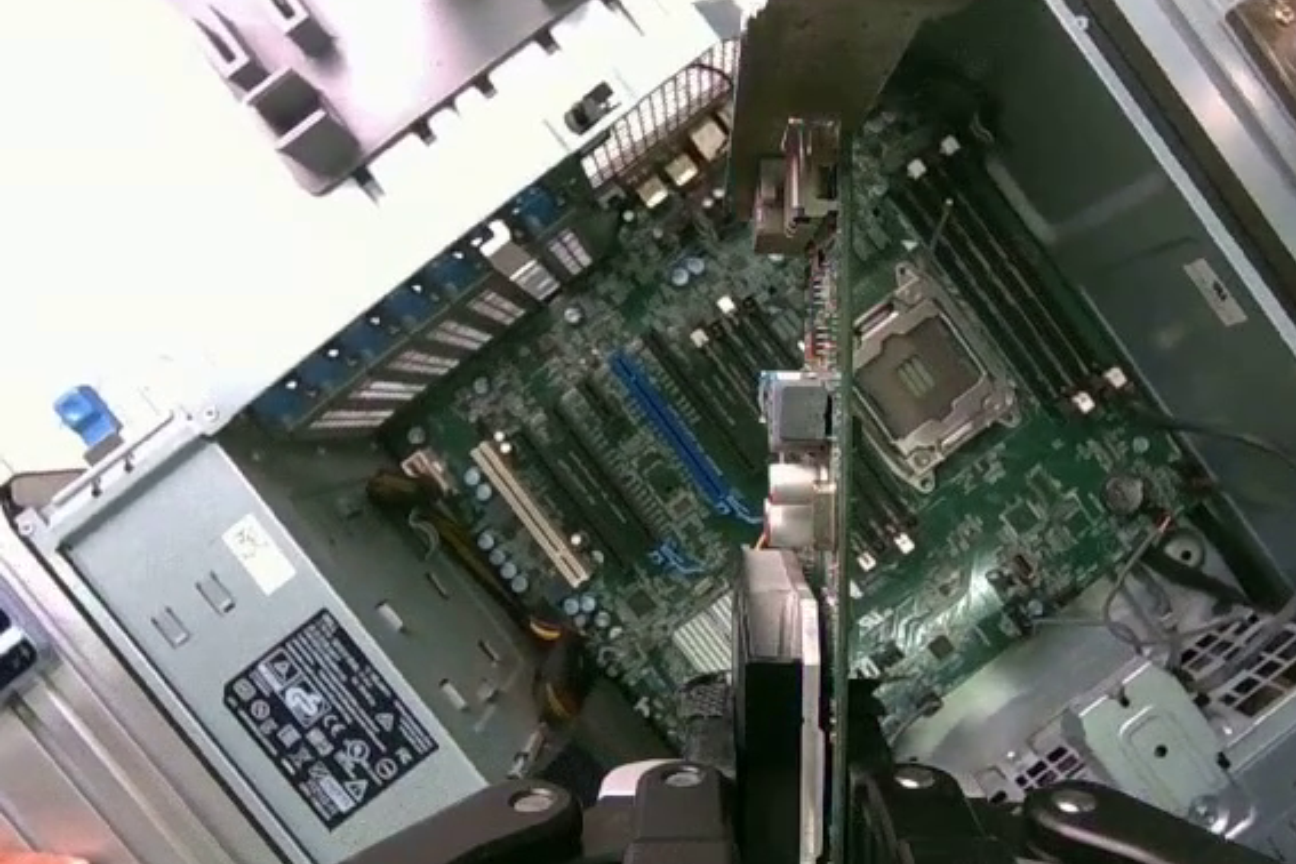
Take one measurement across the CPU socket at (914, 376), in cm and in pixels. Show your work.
Real span ≈ 8.2 cm
Edge pixels: (864, 315), (967, 440)
Span in the image = sqrt((967 - 864)^2 + (440 - 315)^2) = 162 px
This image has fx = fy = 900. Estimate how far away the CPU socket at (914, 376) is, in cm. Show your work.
Distance from the camera = focal length * real span / span in the image = 900 * 8.2 / 162 = 45.6 cm
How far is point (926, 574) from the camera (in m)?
0.463
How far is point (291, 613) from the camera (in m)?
0.312
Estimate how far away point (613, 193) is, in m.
0.426
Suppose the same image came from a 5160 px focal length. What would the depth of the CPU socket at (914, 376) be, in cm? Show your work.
Distance from the camera = focal length * real span / span in the image = 5160 * 8.2 / 162 = 261.2 cm
